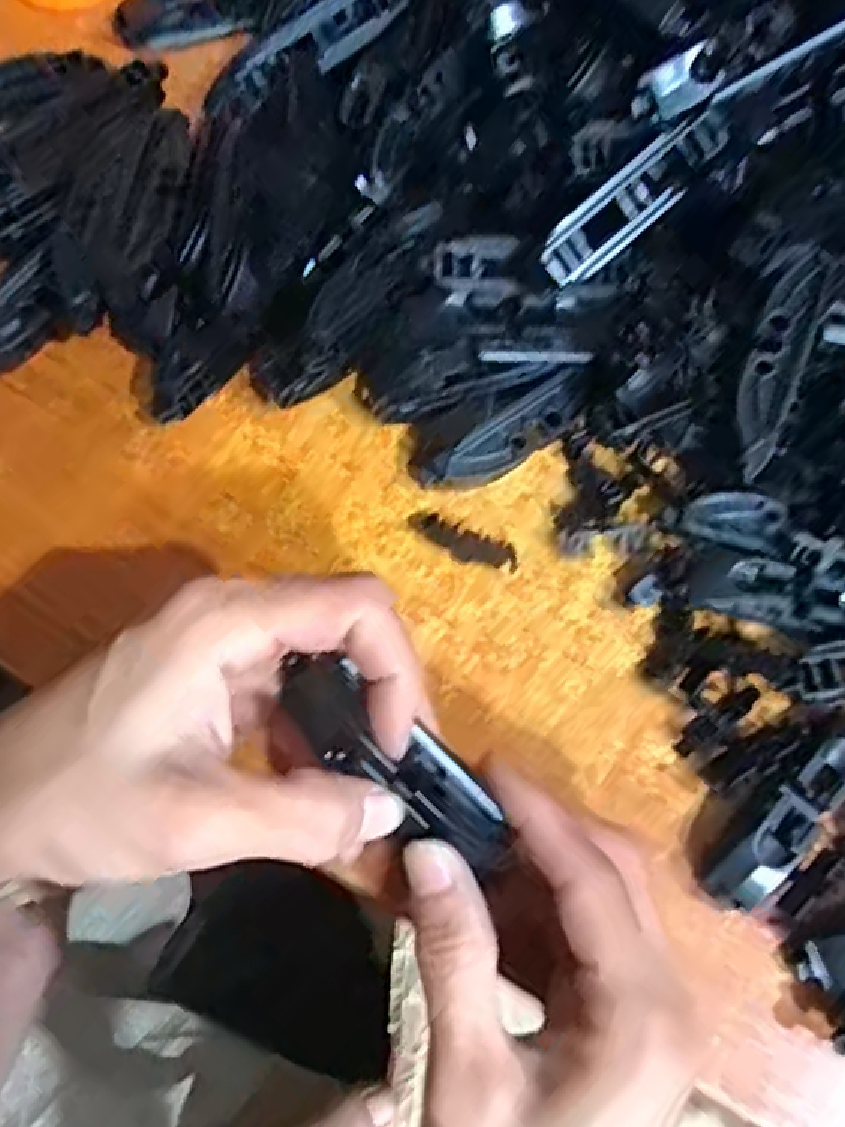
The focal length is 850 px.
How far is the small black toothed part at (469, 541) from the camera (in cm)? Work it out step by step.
Edges: (407, 520), (517, 566)
True size: about 4.1 cm
Size in the image = sqrt((517 - 407)^2 + (566 - 520)^2) = 119 px
Distance = focal length * true size / size in the image = 850 * 4.1 / 119 = 29.3 cm
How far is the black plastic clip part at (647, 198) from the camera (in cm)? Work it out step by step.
Edges: (549, 275), (723, 119)
True size: about 7.8 cm
Size in the image = sqrt((723 - 549)^2 + (275 - 119)^2) = 234 px
Distance = focal length * true size / size in the image = 850 * 7.8 / 234 = 28.3 cm
